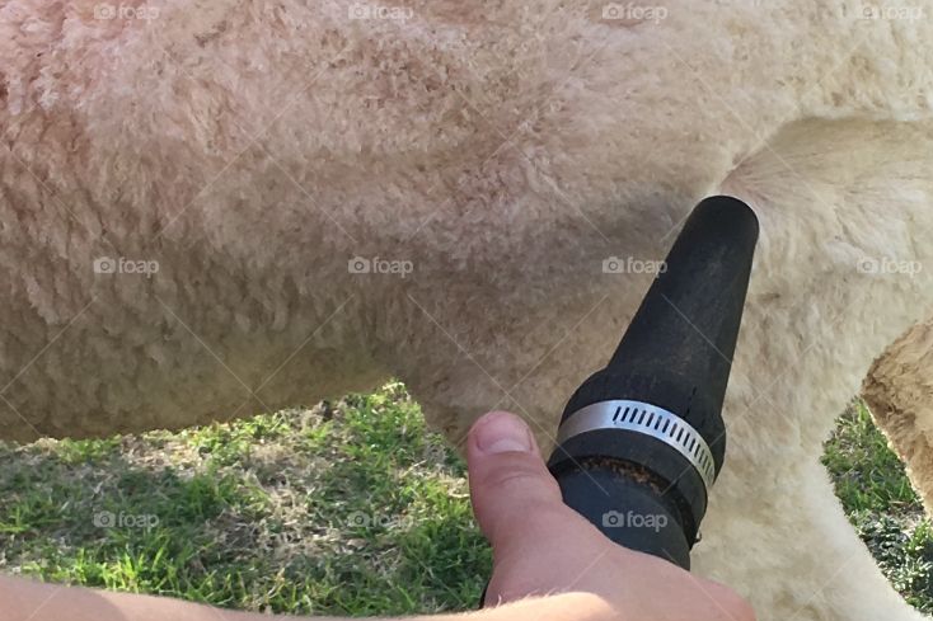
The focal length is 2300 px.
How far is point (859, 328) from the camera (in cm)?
113.7
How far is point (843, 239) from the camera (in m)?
1.103
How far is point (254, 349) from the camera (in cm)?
112.0
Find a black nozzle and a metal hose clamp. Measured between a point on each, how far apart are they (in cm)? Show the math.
Black nozzle: pixel (664, 382), depth ~ 93.4 cm
Metal hose clamp: pixel (643, 426), depth ~ 91.2 cm
Difference in the image plane ~ 2.0 cm
Depth difference = 93.4 - 91.2 = 2.2 cm
Straight-line distance = sqrt(difference in the image plane**2 + depth difference**2) = sqrt(2.0**2 + 2.2**2) = 3.0 cm
